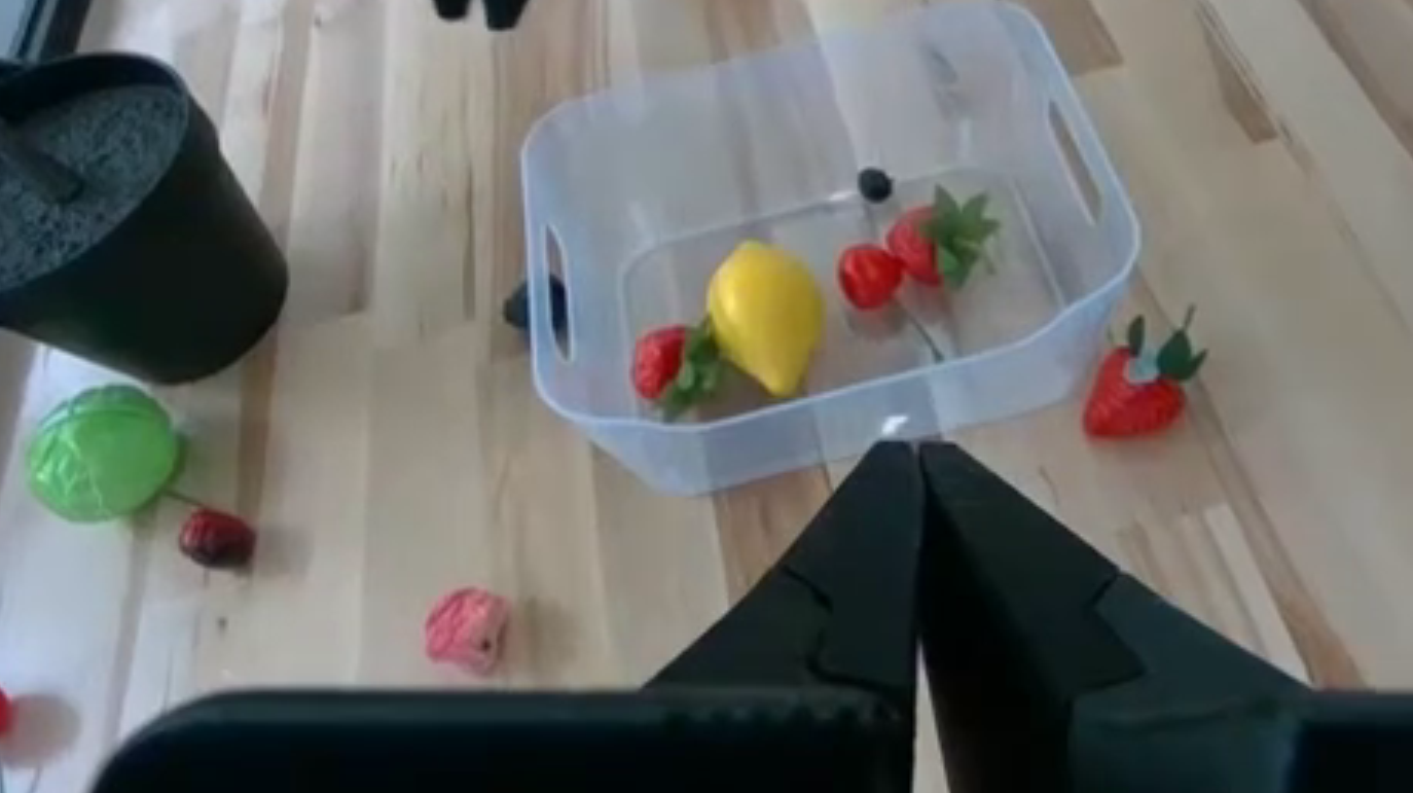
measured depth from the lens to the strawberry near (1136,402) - 13.6in
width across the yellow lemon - 1.7in
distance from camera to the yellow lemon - 14.2in
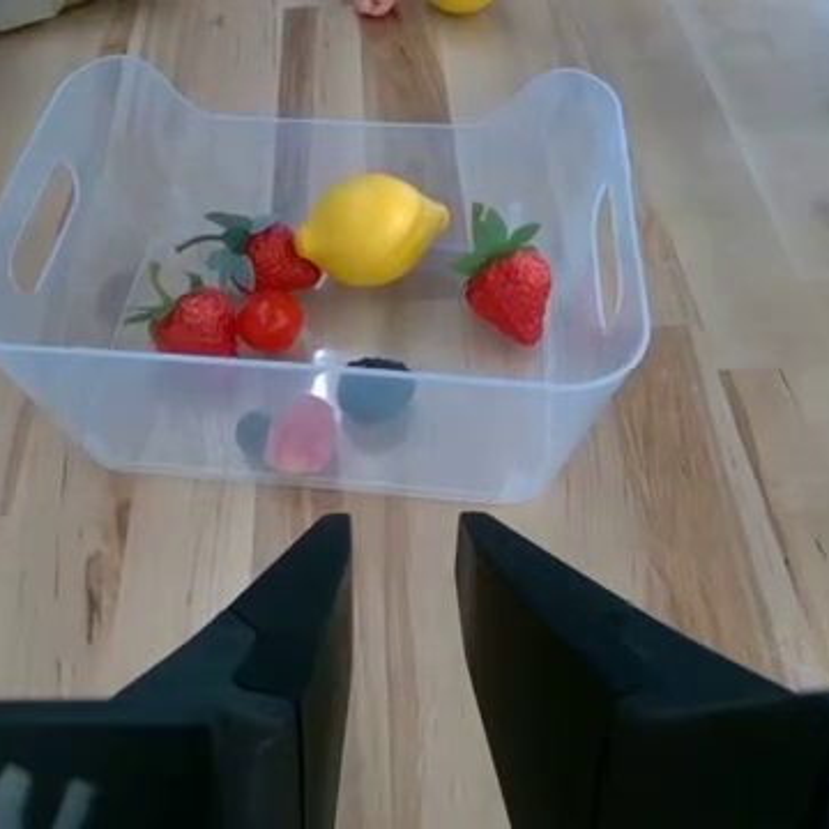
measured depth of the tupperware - 13.5in
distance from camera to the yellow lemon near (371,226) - 10.9in
